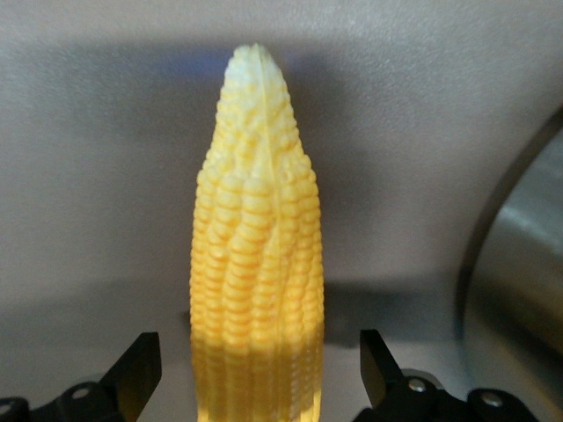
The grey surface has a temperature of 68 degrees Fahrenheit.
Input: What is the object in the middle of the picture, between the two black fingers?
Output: An ear of corn
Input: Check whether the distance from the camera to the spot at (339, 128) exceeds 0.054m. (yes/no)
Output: yes
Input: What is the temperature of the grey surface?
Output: The grey surface is at 68 degrees Fahrenheit.
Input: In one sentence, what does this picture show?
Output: The picture shows a husked ear of corn on a grey surface between the black fingers of a gripper, with part of a round metallic object on the right.
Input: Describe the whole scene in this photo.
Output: A yellow ear of corn with a pale tip lies on a smooth grey surface. Two black gripper fingers reach in from the bottom on either side of it. Part of a round, shiny metallic object is visible at the right edge.
